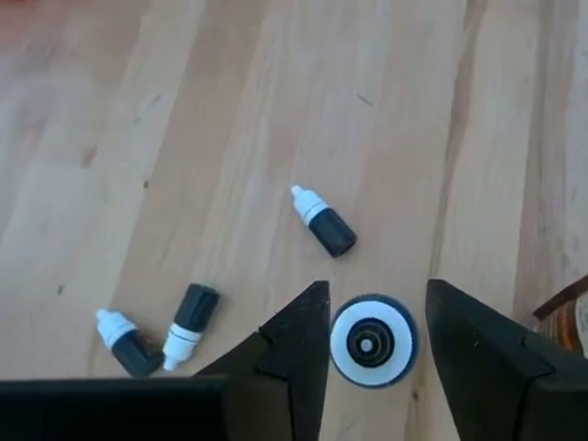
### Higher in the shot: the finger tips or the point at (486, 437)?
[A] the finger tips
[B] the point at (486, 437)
[A]

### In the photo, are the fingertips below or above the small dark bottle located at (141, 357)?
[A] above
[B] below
[A]

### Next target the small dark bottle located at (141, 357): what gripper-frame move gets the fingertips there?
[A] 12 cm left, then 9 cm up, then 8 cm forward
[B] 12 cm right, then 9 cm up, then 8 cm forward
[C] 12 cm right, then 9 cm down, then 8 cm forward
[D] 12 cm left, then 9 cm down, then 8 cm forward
[D]

